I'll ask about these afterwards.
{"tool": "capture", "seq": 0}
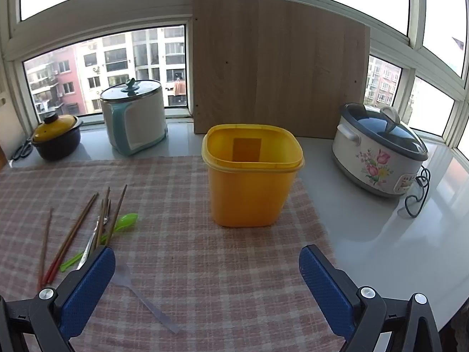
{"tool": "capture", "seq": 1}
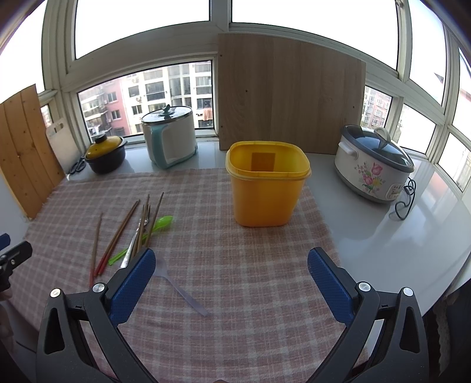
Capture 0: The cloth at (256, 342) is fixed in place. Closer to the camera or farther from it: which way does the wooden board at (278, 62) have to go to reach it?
closer

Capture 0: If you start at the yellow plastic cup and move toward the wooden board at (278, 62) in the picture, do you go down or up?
up

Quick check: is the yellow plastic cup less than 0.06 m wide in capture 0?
no

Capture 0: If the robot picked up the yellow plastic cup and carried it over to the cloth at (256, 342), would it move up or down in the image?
down

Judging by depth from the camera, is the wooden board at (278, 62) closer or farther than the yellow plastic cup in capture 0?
farther

